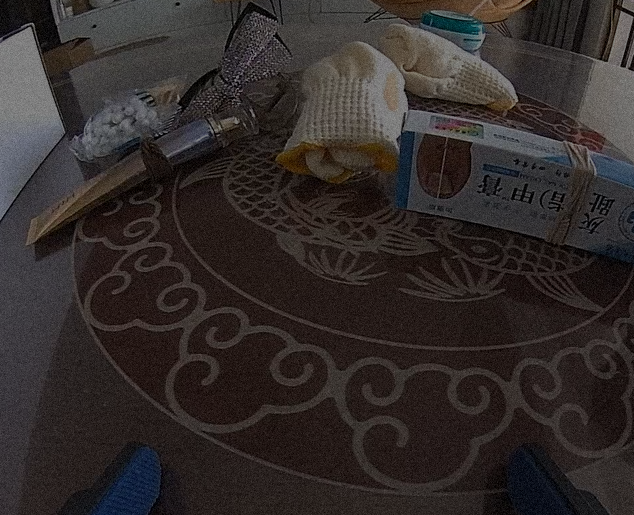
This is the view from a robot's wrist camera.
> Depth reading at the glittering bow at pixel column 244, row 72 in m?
0.206
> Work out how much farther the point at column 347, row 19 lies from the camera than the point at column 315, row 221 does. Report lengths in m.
2.218
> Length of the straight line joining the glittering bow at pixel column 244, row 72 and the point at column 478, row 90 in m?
0.164
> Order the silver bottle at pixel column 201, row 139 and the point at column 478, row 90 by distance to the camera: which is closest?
silver bottle at pixel column 201, row 139
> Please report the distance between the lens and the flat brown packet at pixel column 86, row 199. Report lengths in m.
0.188
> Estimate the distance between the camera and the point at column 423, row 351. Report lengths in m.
0.132
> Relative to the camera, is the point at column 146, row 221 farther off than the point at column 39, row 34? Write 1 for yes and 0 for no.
0
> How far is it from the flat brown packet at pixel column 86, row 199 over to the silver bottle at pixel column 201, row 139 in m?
0.067
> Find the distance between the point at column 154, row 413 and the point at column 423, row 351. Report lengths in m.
0.091
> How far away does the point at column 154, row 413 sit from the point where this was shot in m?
0.118
